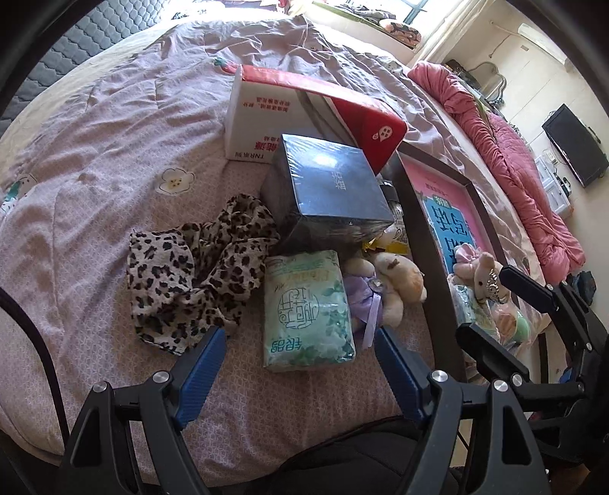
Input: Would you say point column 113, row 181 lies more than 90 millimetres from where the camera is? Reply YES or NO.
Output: YES
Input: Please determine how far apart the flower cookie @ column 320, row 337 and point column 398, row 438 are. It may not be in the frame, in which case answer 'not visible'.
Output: not visible
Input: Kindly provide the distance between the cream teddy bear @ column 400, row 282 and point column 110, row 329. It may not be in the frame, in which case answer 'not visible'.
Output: 207 millimetres
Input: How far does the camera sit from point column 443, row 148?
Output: 398 millimetres
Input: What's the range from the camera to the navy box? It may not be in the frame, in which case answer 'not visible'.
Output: 141 millimetres
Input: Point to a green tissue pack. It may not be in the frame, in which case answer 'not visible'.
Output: column 308, row 310
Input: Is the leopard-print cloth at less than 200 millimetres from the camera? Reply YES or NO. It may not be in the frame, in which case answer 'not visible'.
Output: YES
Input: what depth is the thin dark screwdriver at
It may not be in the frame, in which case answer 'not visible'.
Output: not visible
